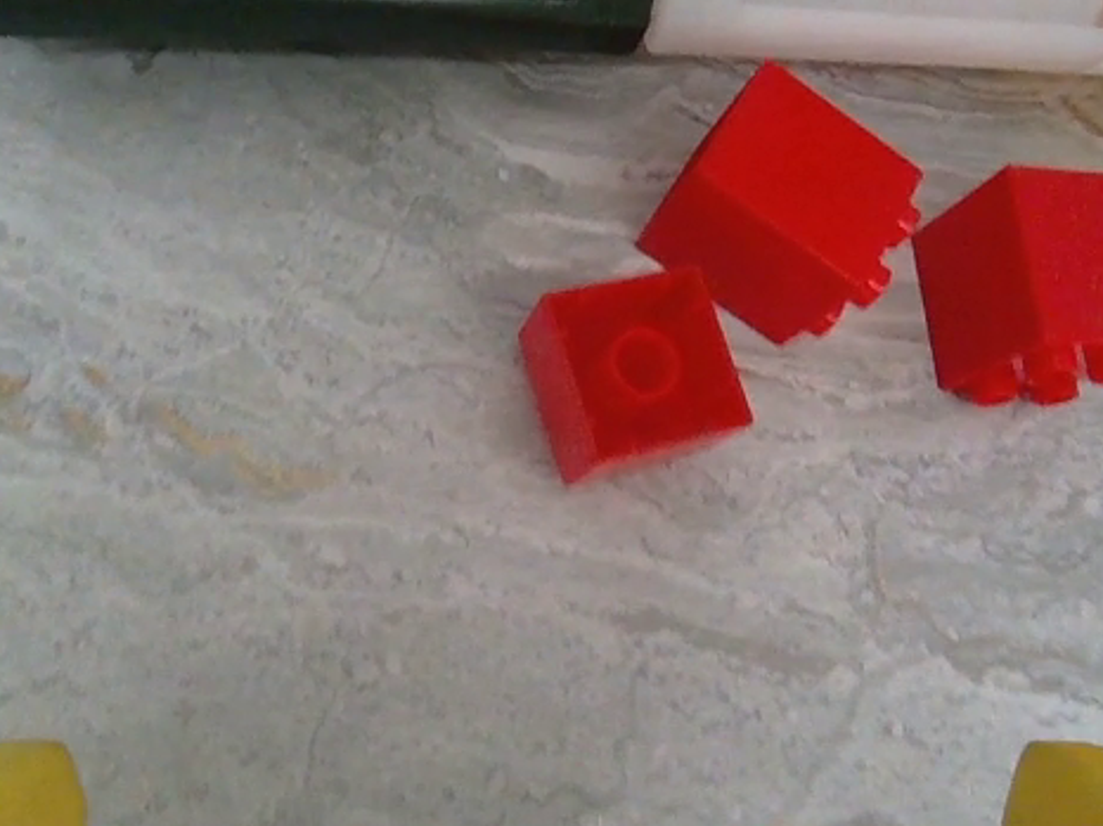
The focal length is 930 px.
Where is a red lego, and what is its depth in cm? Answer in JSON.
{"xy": [1035, 273], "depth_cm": 18.0}
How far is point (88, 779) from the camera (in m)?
0.15
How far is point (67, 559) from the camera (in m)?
0.15
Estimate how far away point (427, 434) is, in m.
0.17
